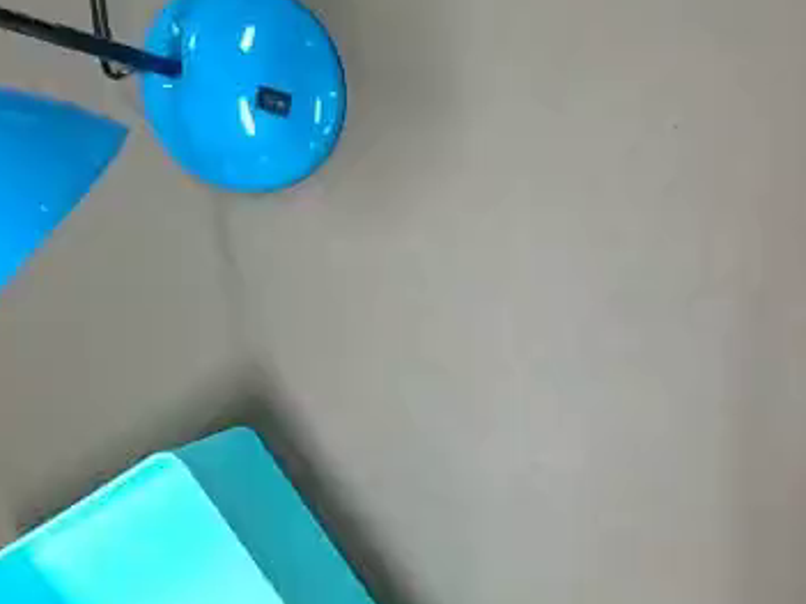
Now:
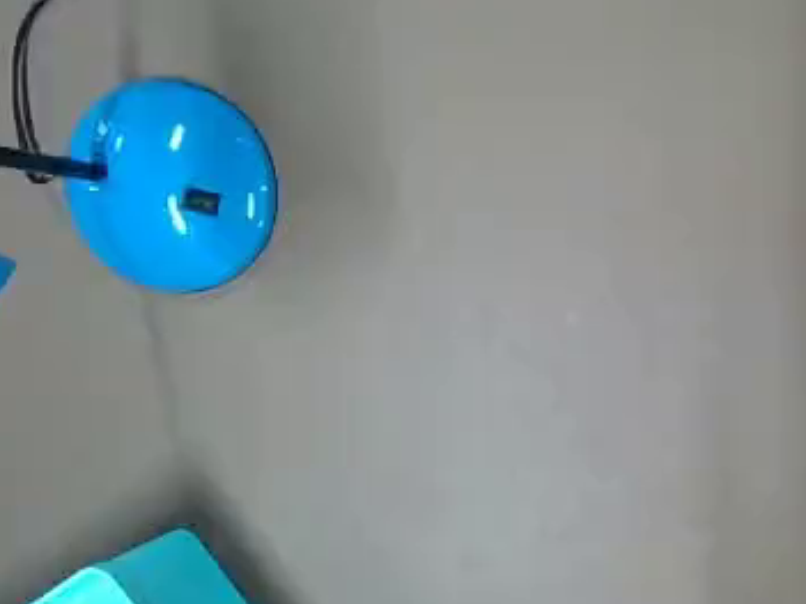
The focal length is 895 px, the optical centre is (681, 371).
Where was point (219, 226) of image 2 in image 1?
[288, 127]
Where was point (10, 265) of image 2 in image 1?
[123, 133]
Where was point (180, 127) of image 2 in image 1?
[251, 28]
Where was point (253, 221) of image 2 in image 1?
[320, 126]
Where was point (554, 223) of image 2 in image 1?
[619, 138]
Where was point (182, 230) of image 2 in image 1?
[250, 131]
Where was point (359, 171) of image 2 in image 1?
[428, 78]
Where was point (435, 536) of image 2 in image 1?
[488, 443]
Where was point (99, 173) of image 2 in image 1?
[175, 69]
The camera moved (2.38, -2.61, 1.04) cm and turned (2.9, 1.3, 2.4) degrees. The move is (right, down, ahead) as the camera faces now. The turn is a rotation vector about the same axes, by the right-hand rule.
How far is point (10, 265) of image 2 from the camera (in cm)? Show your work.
Match in image 1: (123, 133)
Lens distortion: too large to triangulate
Estimated depth ≈ 33.4 cm
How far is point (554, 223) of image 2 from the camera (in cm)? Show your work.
Match in image 1: (619, 138)
Lens distortion: small
With the camera's turn undone = (619, 138) rotated by (-2.9, -1.3, -2.4) degrees = (591, 189)
Parallax in x = 591 - 554 = 37 px
Pixels from centre = 591 - 681 = -90 px
Depth = (focal length × move right - pixels from centre × move ahead) / parallax = (895 × 2.38 - (-90) × 1.04) / 37 = (2130.1 - (-93.6)) / 37 = 2223.7 / 37 = 60.1 cm
